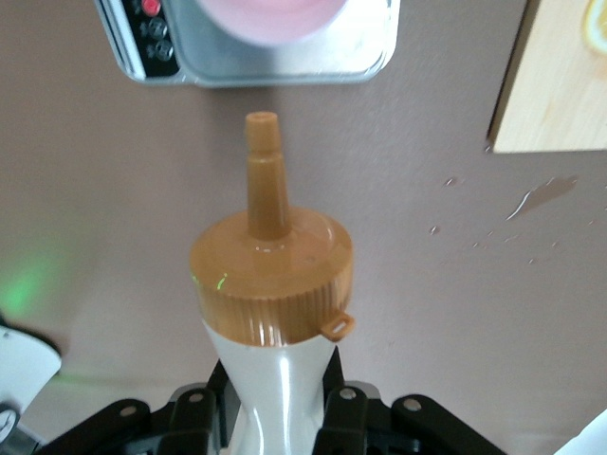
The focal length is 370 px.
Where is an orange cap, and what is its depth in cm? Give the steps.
Position in the image: (270, 265)
Opposite edges: (269, 113), (272, 345)
Apparent size = √((272 − 269)² + (345 − 113)²) = 232 px
Physical size ≈ 6.8 cm
Depth = focal length × physical size / apparent size = 370 × 6.8 / 232 = 10.8 cm
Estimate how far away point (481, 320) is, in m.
0.507
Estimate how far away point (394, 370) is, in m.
0.600
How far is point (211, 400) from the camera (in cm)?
11.5
